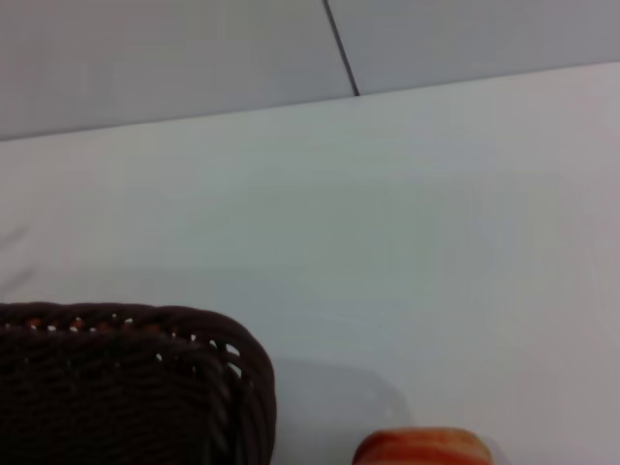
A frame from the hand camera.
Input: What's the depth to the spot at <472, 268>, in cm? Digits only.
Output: 30.1
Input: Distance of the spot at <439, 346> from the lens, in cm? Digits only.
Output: 27.6
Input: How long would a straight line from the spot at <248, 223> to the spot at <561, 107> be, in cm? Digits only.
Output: 20.9
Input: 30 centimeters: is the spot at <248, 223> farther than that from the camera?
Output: yes
